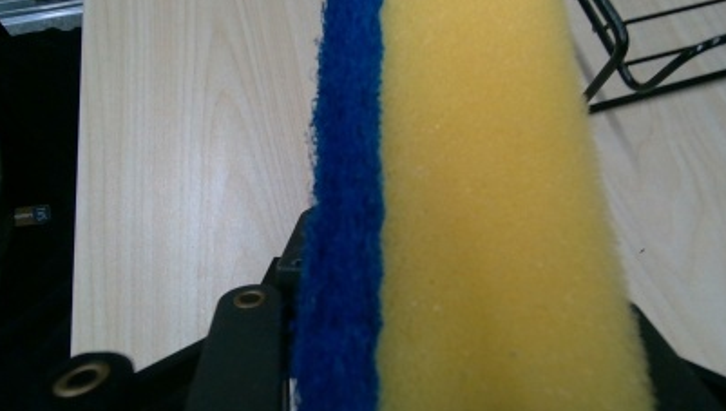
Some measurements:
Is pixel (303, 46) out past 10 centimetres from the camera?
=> yes
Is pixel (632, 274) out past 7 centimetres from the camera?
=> yes
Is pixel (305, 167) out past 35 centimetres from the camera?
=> no
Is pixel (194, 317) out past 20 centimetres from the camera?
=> no
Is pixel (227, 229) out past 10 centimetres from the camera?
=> yes
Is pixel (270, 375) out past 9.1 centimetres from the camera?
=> no
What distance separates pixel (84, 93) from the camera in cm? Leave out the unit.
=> 19.1
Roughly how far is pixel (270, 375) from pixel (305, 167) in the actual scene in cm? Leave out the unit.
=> 12.3
